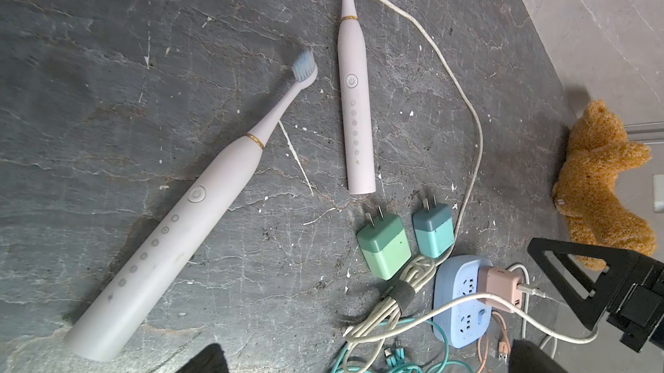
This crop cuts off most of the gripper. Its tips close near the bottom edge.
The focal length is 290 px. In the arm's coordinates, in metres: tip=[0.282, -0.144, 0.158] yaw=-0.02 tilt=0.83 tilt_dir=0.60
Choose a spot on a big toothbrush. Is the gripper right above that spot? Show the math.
Big toothbrush: pixel (112, 319)
Where the gripper would land: (232, 272)
Gap right in the picture: about -0.063 m
Gap up in the picture: about -0.007 m
Picture right, in the arm's axes = (cos(yaw), sin(yaw)) = (cos(-0.02), sin(-0.02)) = (1.000, -0.020)
Picture up, in the arm's axes = (-sin(yaw), cos(yaw)) = (0.020, 1.000)
Move = gap right * picture right + gap up * picture up = -0.063 * (1.000, -0.020) + (-0.007) * (0.020, 1.000) = (-0.063, -0.006) m
Goal = tip + move = (0.282, -0.144) + (-0.063, -0.006) = (0.219, -0.150) m
Length of the move = sqrt((-0.063)^2 + (-0.006)^2) = 0.063 m
Lined up (within 0.02 m)? 0.063 >= 0.02, so no
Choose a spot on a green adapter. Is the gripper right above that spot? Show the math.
Green adapter: pixel (384, 243)
Where the gripper would land: (232, 272)
Gap right in the picture: about 0.120 m
Gap up in the picture: about 0.009 m
Picture right, in the arm's axes = (cos(yaw), sin(yaw)) = (cos(-0.02), sin(-0.02)) = (1.000, -0.020)
Picture up, in the arm's axes = (-sin(yaw), cos(yaw)) = (0.020, 1.000)
Move = gap right * picture right + gap up * picture up = 0.120 * (1.000, -0.020) + 0.009 * (0.020, 1.000) = (0.120, 0.007) m
Goal = tip + move = (0.282, -0.144) + (0.120, 0.007) = (0.402, -0.137) m
Length of the move = sqrt(0.120^2 + 0.007^2) = 0.120 m
Lined up (within 0.02 m)? 0.120 >= 0.02, so no
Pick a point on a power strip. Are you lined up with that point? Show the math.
Power strip: pixel (465, 321)
Where the gripper would land: (232, 272)
Gap right in the picture: about 0.253 m
Gap up in the picture: about -0.094 m
Picture right, in the arm's axes = (cos(yaw), sin(yaw)) = (cos(-0.02), sin(-0.02)) = (1.000, -0.020)
Picture up, in the arm's axes = (-sin(yaw), cos(yaw)) = (0.020, 1.000)
Move = gap right * picture right + gap up * picture up = 0.253 * (1.000, -0.020) + (-0.094) * (0.020, 1.000) = (0.251, -0.099) m
Goal = tip + move = (0.282, -0.144) + (0.251, -0.099) = (0.533, -0.243) m
Length of the move = sqrt(0.251^2 + (-0.099)^2) = 0.270 m
Lined up (within 0.02 m)? 0.270 >= 0.02, so no
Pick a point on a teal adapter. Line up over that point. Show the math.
Teal adapter: pixel (433, 219)
Where the gripper would land: (232, 272)
Gap right in the picture: about 0.192 m
Gap up in the picture: about 0.025 m
Picture right, in the arm's axes = (cos(yaw), sin(yaw)) = (cos(-0.02), sin(-0.02)) = (1.000, -0.020)
Picture up, in the arm's axes = (-sin(yaw), cos(yaw)) = (0.020, 1.000)
Move = gap right * picture right + gap up * picture up = 0.192 * (1.000, -0.020) + 0.025 * (0.020, 1.000) = (0.193, 0.021) m
Goal = tip + move = (0.282, -0.144) + (0.193, 0.021) = (0.475, -0.123) m
Length of the move = sqrt(0.193^2 + 0.021^2) = 0.194 m
Already lined up (within 0.02 m)? 0.194 >= 0.02, so no
